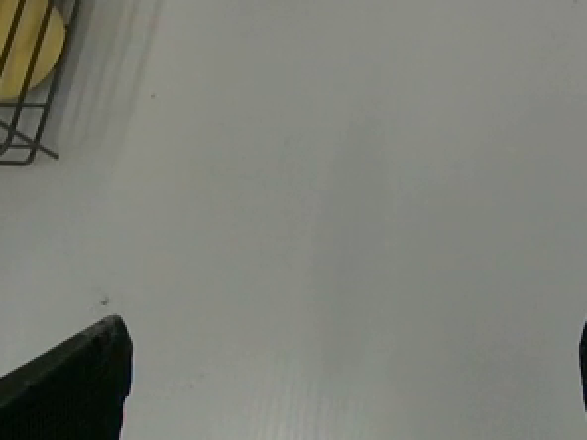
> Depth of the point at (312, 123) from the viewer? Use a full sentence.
The point at (312, 123) has a depth from the camera of 0.478 m.
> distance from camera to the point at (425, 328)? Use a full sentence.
Looking through the camera, the point at (425, 328) is about 0.416 m away.
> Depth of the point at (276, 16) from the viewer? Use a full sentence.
The depth at the point at (276, 16) is 0.510 m.
